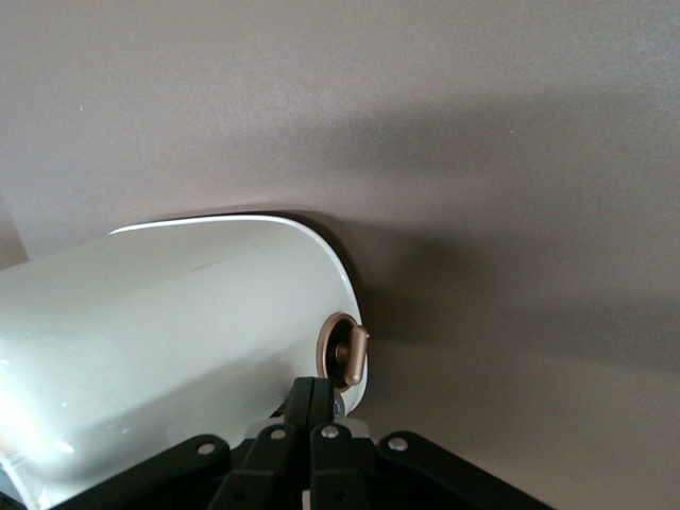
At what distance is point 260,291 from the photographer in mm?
177

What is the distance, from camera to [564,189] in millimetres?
173

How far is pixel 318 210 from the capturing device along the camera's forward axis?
234 millimetres

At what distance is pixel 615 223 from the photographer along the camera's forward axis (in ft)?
0.551

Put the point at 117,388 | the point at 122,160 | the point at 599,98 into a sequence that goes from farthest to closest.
the point at 122,160 > the point at 599,98 > the point at 117,388

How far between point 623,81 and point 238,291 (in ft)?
0.557

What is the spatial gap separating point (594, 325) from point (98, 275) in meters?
0.215

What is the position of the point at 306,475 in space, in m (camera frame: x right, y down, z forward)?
(-0.010, 0.059, 0.109)

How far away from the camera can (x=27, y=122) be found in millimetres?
343

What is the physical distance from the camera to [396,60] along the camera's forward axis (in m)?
0.187

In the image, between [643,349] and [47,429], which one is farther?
[643,349]

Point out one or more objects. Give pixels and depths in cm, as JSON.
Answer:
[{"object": "toaster button", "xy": [350, 353], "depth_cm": 20.1}]

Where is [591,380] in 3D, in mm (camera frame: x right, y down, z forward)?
(118, 60, 194)

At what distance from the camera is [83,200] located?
0.341 meters

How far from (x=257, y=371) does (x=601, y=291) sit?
0.151 m

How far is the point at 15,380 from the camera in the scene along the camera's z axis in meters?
0.116

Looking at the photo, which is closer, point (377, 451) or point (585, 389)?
point (377, 451)
